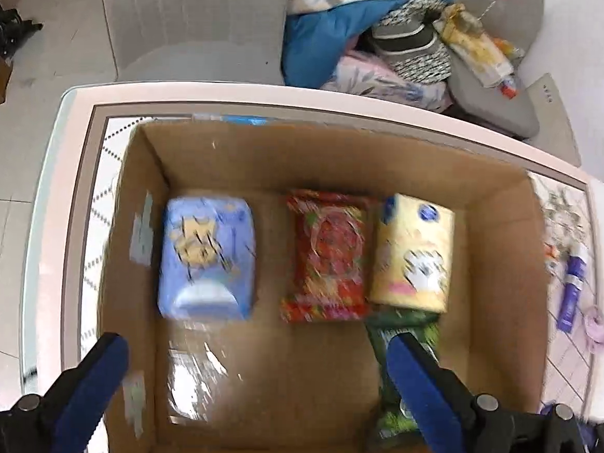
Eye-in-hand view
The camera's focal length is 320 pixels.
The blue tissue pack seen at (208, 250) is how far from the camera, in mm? ~241 millimetres
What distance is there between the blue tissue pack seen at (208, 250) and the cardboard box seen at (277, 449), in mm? ~189 millimetres
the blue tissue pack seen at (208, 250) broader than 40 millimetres yes
